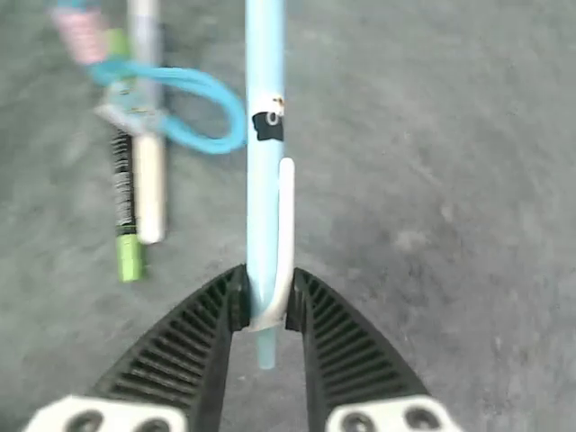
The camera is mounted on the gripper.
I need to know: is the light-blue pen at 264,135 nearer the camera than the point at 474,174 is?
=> Yes
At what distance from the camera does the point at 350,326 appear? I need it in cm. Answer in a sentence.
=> Seen from the camera, the point at 350,326 lies at a depth of 10.4 cm.
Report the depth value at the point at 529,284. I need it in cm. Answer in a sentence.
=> The point at 529,284 sits 27.6 cm from the camera.
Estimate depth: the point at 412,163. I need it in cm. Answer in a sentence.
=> The point at 412,163 is at a depth of 27.4 cm.
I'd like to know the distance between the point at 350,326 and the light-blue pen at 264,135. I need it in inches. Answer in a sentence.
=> As the crow flies, the point at 350,326 to the light-blue pen at 264,135 is 2.4 in.
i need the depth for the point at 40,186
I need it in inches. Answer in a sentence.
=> From the viewpoint of this photo, the point at 40,186 is 9.3 in away.
